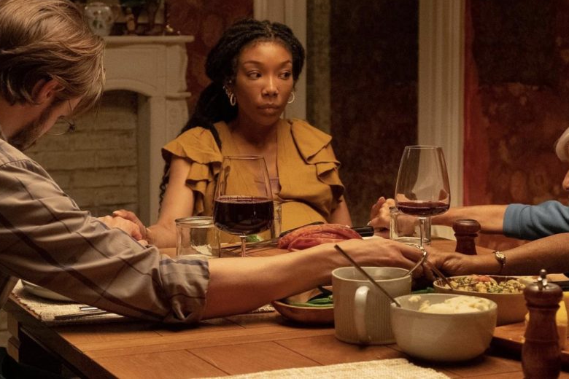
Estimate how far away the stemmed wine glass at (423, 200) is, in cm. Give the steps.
Edge pixels: (423, 145), (423, 244)
Real span ≈ 18.1 cm
Span in pixels = 244 - 145 = 99 px
Focal length ≈ 1030 px
Distance from the camera = focal length * real span / span in pixels = 1030 * 18.1 / 99 = 188.3 cm
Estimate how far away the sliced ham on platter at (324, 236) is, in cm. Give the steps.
Edge pixels: (277, 245), (355, 230)
Real span ≈ 15.8 cm
Span in pixels = sqrt((355 - 277)^2 + (245 - 230)^2) = 79 px
Distance from the camera = focal length * real span / span in pixels = 1030 * 15.8 / 79 = 206.0 cm
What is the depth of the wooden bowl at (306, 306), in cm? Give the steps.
Edge pixels: (271, 304), (332, 299)
Real span ≈ 9.8 cm
Span in pixels = sqrt((332 - 271)^2 + (304 - 299)^2) = 61 px
Distance from the camera = focal length * real span / span in pixels = 1030 * 9.8 / 61 = 165.5 cm
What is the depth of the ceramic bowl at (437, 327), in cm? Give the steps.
Edge pixels: (390, 324), (496, 324)
Real span ≈ 14.5 cm
Span in pixels = 496 - 390 = 106 px
Distance from the camera = focal length * real span / span in pixels = 1030 * 14.5 / 106 = 140.9 cm
